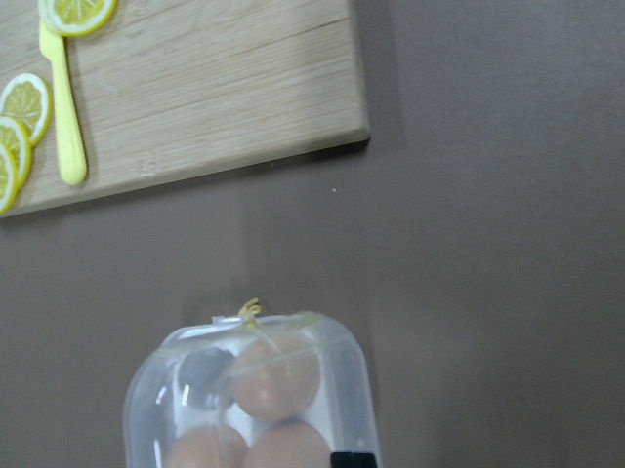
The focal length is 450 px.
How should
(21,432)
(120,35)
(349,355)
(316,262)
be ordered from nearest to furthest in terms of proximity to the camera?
(349,355), (316,262), (120,35), (21,432)

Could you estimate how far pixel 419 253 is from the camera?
24.0cm

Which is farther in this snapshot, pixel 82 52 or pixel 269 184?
pixel 82 52

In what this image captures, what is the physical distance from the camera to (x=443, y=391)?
0.231m

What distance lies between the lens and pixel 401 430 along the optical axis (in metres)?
0.237

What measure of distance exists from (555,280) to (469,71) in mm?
114

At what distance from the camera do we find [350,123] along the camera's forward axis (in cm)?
24.1

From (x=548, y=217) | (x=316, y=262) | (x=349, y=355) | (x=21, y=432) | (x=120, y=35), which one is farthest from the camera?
(x=21, y=432)

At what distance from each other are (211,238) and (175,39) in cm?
13.1

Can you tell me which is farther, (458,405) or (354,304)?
(354,304)

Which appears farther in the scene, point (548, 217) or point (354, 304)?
point (354, 304)

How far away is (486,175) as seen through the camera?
0.753 feet

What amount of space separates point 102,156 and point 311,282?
171 millimetres

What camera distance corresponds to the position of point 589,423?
0.206m

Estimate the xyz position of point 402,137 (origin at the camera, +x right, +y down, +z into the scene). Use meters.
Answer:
(0.049, -0.052, 0.247)

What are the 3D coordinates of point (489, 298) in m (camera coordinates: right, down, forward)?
(0.088, 0.033, 0.226)

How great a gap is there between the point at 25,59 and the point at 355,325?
0.321 meters

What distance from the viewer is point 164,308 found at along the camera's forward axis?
30.1 cm

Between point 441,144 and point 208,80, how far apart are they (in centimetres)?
14.6

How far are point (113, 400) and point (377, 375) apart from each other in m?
0.190

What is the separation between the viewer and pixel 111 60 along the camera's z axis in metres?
0.311

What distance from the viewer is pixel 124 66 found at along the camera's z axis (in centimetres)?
30.6

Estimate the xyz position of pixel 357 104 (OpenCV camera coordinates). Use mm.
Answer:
(24, -68, 240)
